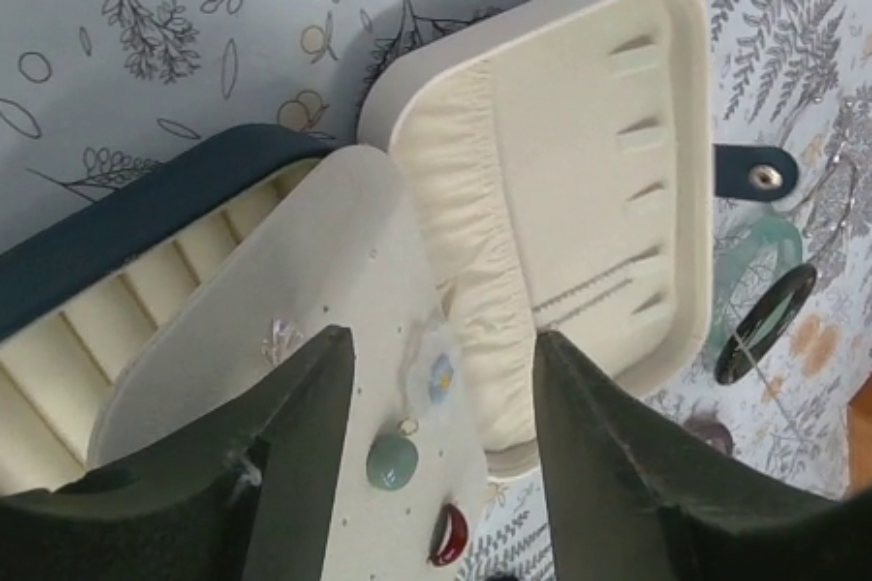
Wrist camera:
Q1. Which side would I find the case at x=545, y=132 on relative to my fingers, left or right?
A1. Right

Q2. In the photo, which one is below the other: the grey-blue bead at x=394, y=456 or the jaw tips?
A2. The grey-blue bead at x=394, y=456

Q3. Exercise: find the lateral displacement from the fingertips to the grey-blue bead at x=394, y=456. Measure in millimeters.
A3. Left by 11mm

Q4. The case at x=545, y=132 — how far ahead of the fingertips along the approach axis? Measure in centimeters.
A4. 8.7cm

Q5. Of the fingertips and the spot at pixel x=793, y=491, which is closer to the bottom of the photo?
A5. The spot at pixel x=793, y=491

